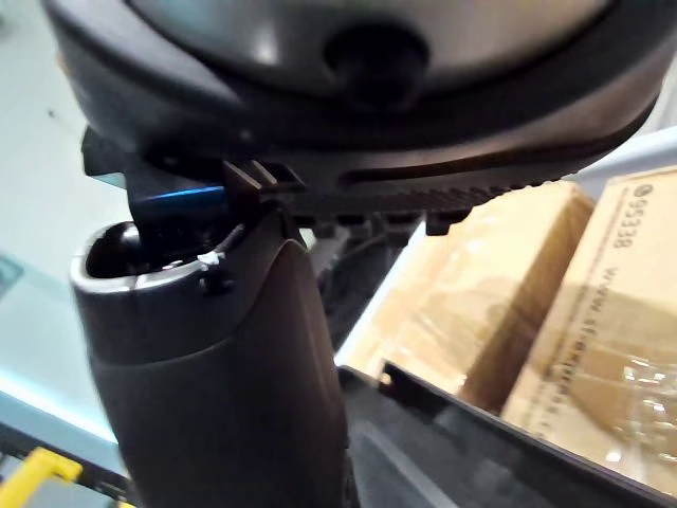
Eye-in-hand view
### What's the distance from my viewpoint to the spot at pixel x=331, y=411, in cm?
Approximately 7.6 cm.

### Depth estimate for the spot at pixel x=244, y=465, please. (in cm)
I'd estimate 6.1 cm.

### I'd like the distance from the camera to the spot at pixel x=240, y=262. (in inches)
Approximately 2.2 in.

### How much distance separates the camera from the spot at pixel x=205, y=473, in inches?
I'd say 2.4 in.

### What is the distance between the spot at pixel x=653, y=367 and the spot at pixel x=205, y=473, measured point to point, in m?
About 0.145 m.

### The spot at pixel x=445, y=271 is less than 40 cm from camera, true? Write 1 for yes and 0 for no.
1

